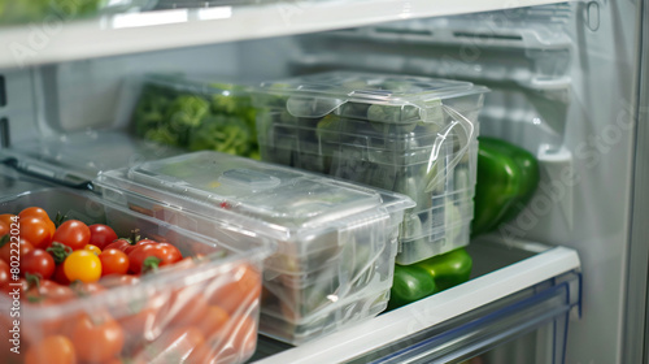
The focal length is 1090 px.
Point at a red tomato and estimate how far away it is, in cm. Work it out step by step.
Position in the image: (152, 258)
Opposite edges: (130, 263), (179, 251)
Span in the image = √((179 - 130)² + (263 - 251)²) = 50 px
Physical span ≈ 3.7 cm
Depth = focal length × physical span / span in the image = 1090 × 3.7 / 50 = 80.7 cm
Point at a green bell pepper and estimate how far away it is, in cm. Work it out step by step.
Position in the image: (501, 183)
Opposite edges: (487, 232), (513, 144)
Span in the image = √((513 - 487)² + (232 - 144)²) = 92 px
Physical span ≈ 8.5 cm
Depth = focal length × physical span / span in the image = 1090 × 8.5 / 92 = 100.7 cm
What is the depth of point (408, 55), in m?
1.136
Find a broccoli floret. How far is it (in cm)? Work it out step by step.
Position in the image: (221, 135)
Opposite edges: (190, 135), (249, 137)
Span in the image = √((249 - 190)² + (137 - 135)²) = 59 px
Physical span ≈ 6.0 cm
Depth = focal length × physical span / span in the image = 1090 × 6.0 / 59 = 110.8 cm
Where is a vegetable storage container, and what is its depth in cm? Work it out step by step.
Position in the image: (288, 215)
Opposite edges: (104, 173), (390, 282)
Span in the image = √((390 - 104)² + (282 - 173)²) = 306 px
Physical span ≈ 23.4 cm
Depth = focal length × physical span / span in the image = 1090 × 23.4 / 306 = 83.4 cm
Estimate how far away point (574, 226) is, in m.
1.026
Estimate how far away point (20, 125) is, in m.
1.101
